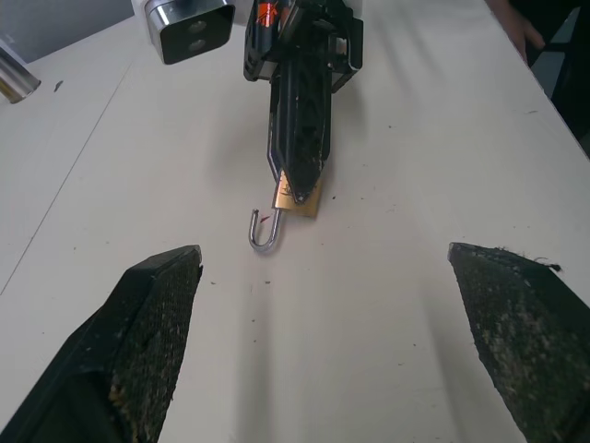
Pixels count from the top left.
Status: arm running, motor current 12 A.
(1) How far do you reckon the spot at pixel column 288, row 350 is from the padlock at column 309, row 206, in cm?
Solution: 7.3 cm
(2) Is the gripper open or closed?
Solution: The gripper is open.
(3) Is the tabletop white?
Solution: Yes, the tabletop is white.
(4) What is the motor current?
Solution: The motor current is 12 A.
(5) depth of the spot at pixel column 384, row 94
[cm]
Solution: 22.5 cm
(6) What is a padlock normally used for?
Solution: Locking things securely.
